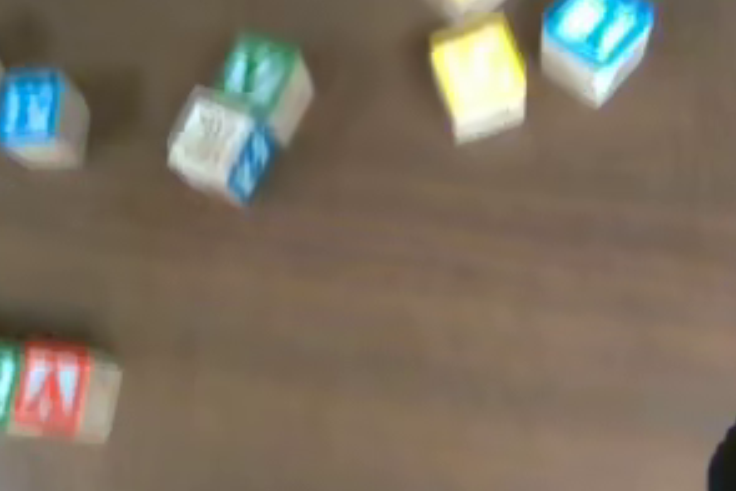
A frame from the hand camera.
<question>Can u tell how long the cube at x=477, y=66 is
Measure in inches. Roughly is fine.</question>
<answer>2</answer>
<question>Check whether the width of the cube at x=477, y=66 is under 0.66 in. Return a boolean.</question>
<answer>False</answer>
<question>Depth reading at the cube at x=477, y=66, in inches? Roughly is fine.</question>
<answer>13</answer>
